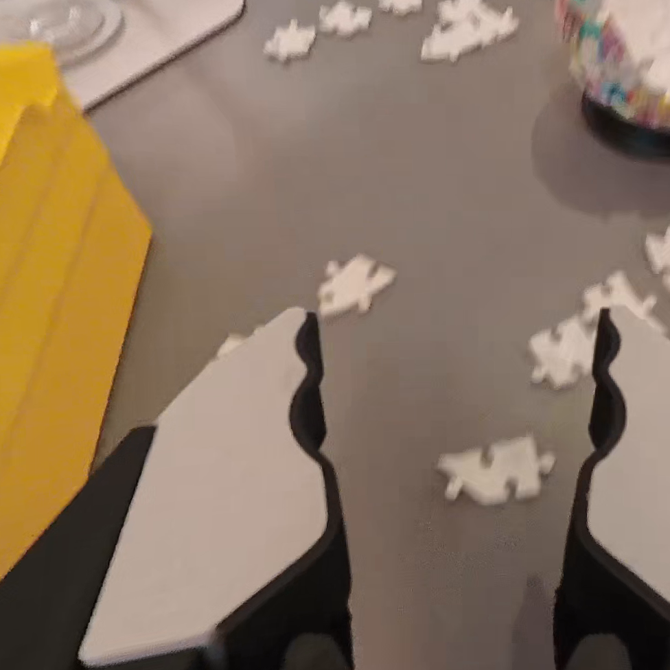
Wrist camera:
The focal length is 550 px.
- the spot at pixel column 196, row 211 distance to camera (centimeters): 34
- the spot at pixel column 97, row 548 distance from lens (centimeters): 8
- the spot at pixel column 507, row 69 z distance from camera (centimeters): 34
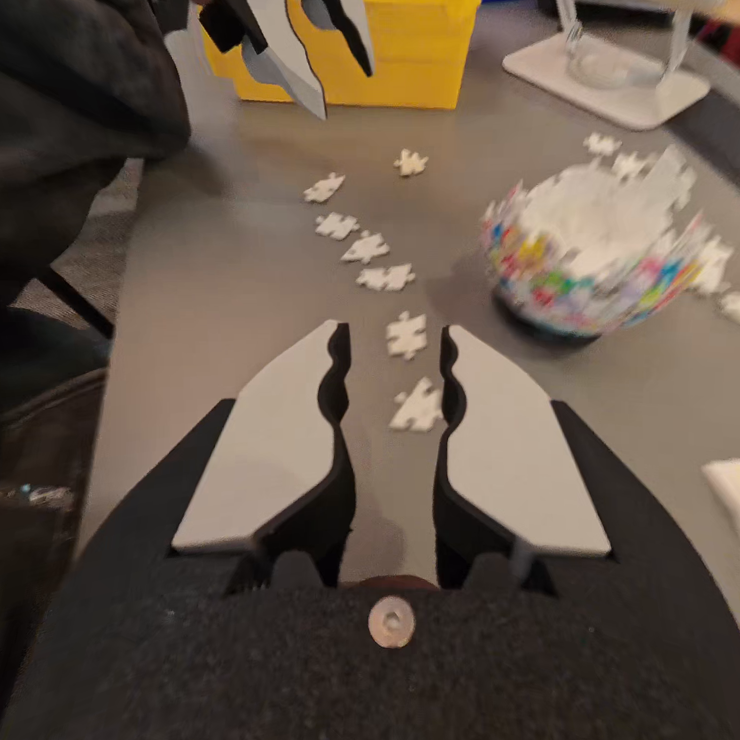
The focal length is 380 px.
- the spot at pixel column 448, row 533 distance to camera (centimeters): 7
- the spot at pixel column 440, row 181 distance from lens (centimeters): 37
- the spot at pixel column 646, row 98 z distance from camera (centimeters): 43
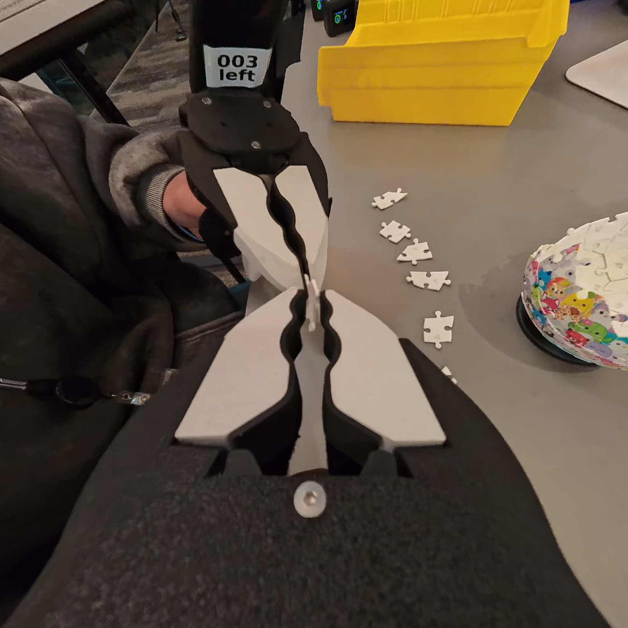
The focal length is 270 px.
- the spot at pixel column 209, row 292 distance to camera (centimeters): 41
- the spot at pixel column 444, row 506 distance from lens (centimeters): 5
- the spot at pixel column 480, row 356 z distance from camera (centimeters): 26
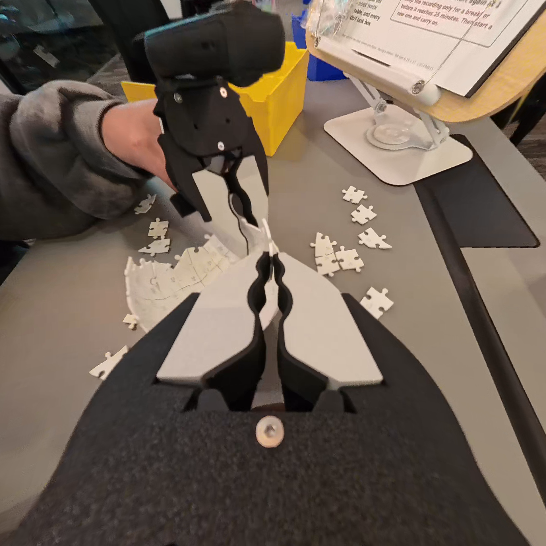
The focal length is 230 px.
- the spot at pixel column 189, row 500 distance to camera (centimeters): 4
- the spot at pixel column 213, row 268 distance from lens (centimeters): 26
- the spot at pixel column 153, row 316 z distance from camera (centimeters): 20
